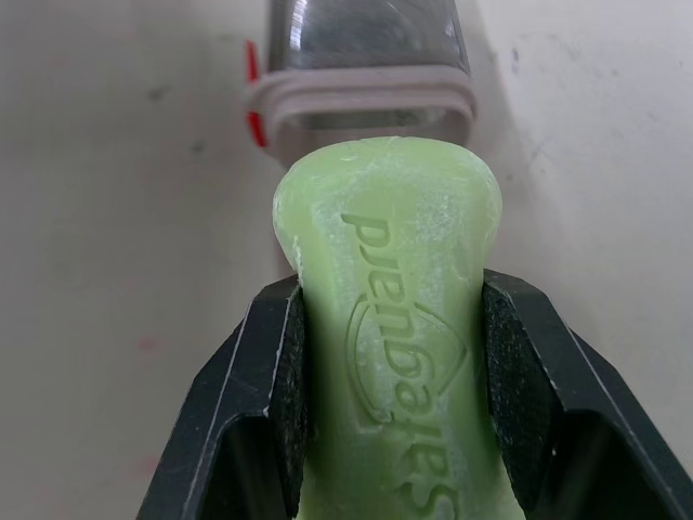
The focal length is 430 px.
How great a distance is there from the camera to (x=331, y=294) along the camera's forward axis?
82mm

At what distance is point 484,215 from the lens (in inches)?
3.48

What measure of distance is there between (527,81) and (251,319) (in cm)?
15.7

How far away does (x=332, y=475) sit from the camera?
74mm

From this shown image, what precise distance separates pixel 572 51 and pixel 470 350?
0.164 meters

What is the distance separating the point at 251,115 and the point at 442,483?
0.099 metres

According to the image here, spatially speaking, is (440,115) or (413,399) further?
(440,115)

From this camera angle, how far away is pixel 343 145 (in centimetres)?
9.6

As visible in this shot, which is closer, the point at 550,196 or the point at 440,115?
the point at 440,115

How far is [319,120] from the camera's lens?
0.355 feet

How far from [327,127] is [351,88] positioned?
1.2 cm

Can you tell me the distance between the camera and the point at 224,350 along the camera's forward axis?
6.6 cm

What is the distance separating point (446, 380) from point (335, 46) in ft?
0.297

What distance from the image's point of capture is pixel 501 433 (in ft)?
0.239

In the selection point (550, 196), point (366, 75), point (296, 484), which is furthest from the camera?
point (550, 196)

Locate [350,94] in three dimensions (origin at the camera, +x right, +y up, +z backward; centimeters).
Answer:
(0.1, 4.1, -10.4)

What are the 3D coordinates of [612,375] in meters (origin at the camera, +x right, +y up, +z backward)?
(0.039, -0.017, -0.061)

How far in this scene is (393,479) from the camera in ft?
0.235

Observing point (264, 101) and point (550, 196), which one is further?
point (550, 196)

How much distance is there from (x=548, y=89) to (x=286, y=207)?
5.40 inches

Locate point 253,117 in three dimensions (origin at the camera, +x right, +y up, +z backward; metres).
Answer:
(-0.026, 0.039, -0.116)

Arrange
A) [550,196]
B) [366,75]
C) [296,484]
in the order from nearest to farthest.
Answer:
[296,484] < [366,75] < [550,196]

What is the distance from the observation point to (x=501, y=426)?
0.073m
